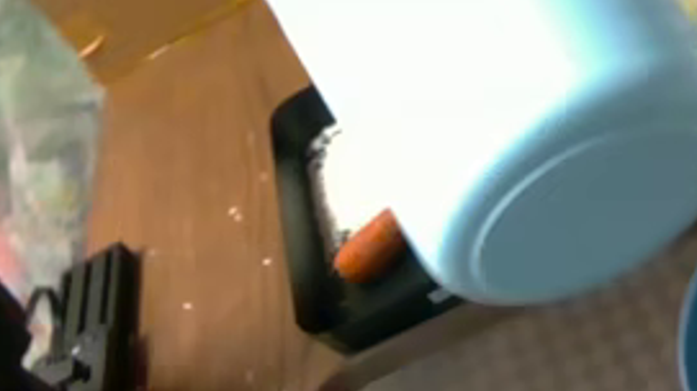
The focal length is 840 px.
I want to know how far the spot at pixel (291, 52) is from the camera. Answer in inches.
Around 34 inches.
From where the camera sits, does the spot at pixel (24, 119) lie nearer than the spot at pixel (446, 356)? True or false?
False.
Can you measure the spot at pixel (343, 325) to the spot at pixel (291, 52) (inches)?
Around 17 inches.
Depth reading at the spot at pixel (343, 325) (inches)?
Around 20 inches.
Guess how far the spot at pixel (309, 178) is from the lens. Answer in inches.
Around 27 inches.
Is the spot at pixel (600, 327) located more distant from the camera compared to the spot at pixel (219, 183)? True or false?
False.
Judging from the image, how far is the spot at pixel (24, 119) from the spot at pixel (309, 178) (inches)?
Around 22 inches.
